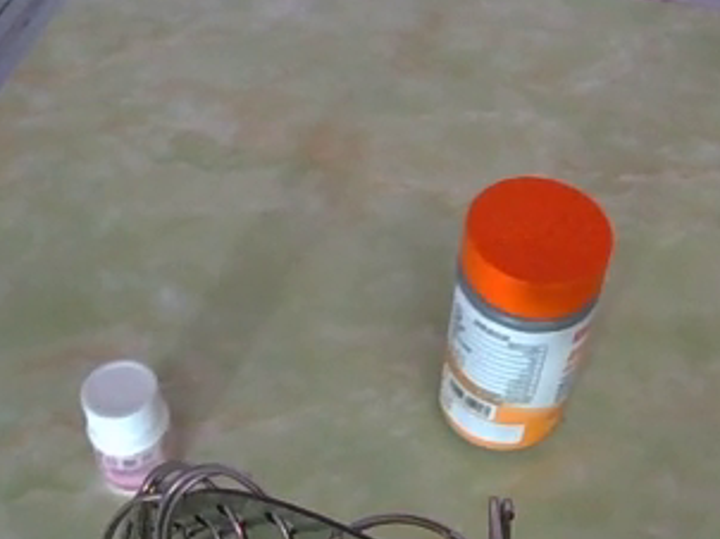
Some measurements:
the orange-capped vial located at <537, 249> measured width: 4.8 cm.
